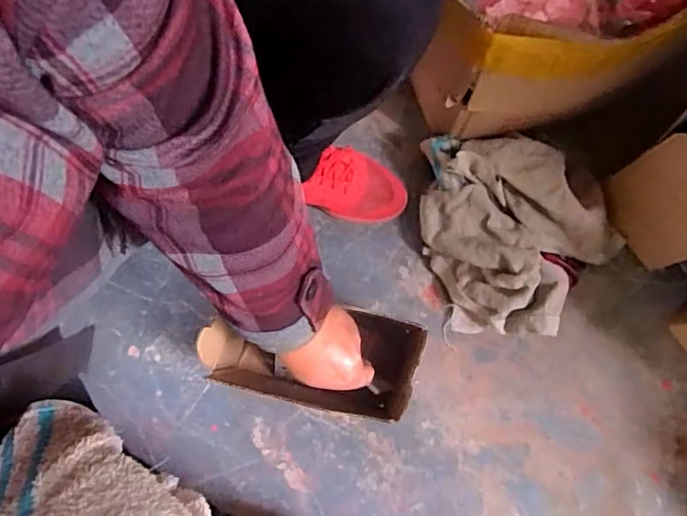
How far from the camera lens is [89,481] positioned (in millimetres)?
190

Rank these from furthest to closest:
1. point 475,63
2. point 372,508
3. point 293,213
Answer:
point 372,508 → point 475,63 → point 293,213

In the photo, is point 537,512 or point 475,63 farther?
point 537,512

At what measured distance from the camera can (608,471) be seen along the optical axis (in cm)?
66.8

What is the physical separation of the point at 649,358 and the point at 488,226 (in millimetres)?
278

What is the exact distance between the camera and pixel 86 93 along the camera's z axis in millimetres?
189

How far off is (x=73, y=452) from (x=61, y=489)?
0.051ft

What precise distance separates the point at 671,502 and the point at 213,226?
0.680 meters

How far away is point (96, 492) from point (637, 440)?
0.686m

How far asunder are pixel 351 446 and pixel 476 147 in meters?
0.403

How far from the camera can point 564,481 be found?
669 millimetres

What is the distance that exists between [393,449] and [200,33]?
1.866 ft

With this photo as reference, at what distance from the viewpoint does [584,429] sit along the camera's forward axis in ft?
2.219

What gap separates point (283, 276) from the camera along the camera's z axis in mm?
360

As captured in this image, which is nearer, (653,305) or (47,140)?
(47,140)

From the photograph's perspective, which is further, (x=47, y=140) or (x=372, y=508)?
(x=372, y=508)

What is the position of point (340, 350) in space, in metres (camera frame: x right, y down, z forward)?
(-0.003, 0.084, 0.482)

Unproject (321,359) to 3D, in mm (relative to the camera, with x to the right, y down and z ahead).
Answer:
(-20, 90, 474)

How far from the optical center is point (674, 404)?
26.72 inches

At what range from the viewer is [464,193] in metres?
0.654

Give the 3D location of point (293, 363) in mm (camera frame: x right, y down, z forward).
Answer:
(-44, 94, 471)

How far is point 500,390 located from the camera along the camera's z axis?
68.2 centimetres

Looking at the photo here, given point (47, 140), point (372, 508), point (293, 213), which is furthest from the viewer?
point (372, 508)
